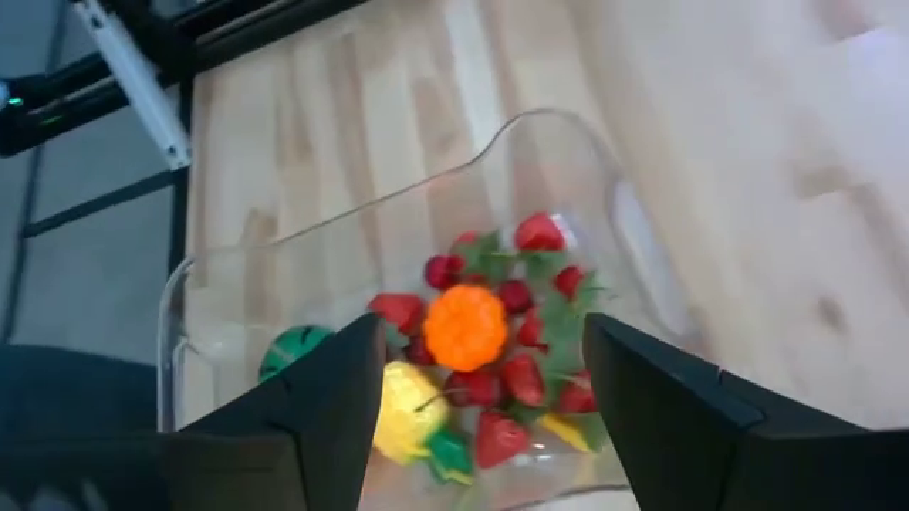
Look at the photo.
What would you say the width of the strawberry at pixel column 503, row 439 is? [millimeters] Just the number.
29
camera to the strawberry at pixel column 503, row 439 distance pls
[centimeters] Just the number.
25.1
